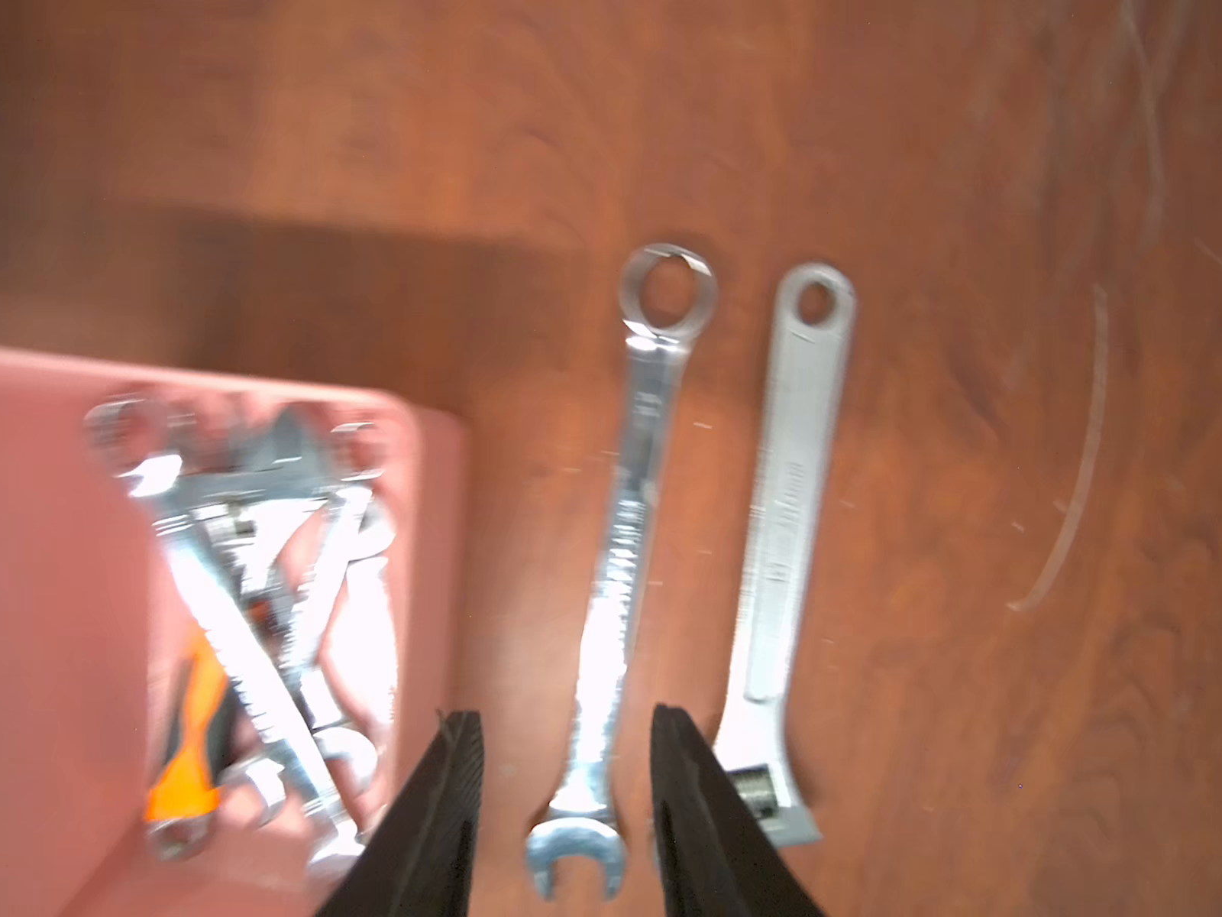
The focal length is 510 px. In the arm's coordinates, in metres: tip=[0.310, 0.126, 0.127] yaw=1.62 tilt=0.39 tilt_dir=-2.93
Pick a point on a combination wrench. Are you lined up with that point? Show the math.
Combination wrench: at (628, 509)
Where the gripper would land: (601, 564)
Offset right in the image ≈ 0.011 m
Offset up in the image ≈ 0.020 m
Image right, in the arm's axes = (cos(yaw), sin(yaw)) = (cos(1.62), sin(1.62)) = (-0.049, 0.999)
Image up, in the arm's axes = (-sin(yaw), cos(yaw)) = (-0.999, -0.049)
Move = offset right × image right + offset up × image up = 0.011 × (-0.049, 0.999) + 0.020 × (-0.999, -0.049) = (-0.021, 0.010) m
New position = tip + move = (0.310, 0.126) + (-0.021, 0.010) = (0.289, 0.136) m
Length of the move = √((-0.021)² + 0.010²) = 0.023 m
Lined up (within 0.02 m)? 0.023 ≥ 0.02, so no
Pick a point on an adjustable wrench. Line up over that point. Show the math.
Adjustable wrench: at (782, 509)
Where the gripper would land: (601, 564)
Offset right in the image ≈ 0.070 m
Offset up in the image ≈ 0.023 m
Image right, in the arm's axes = (cos(yaw), sin(yaw)) = (cos(1.62), sin(1.62)) = (-0.049, 0.999)
Image up, in the arm's axes = (-sin(yaw), cos(yaw)) = (-0.999, -0.049)
Move = offset right × image right + offset up × image up = 0.070 × (-0.049, 0.999) + 0.023 × (-0.999, -0.049) = (-0.026, 0.069) m
New position = tip + move = (0.310, 0.126) + (-0.026, 0.069) = (0.284, 0.195) m
Length of the move = √((-0.026)² + 0.069²) = 0.074 m
Lined up to begin with (within 0.02 m)? 0.074 ≥ 0.02, so no
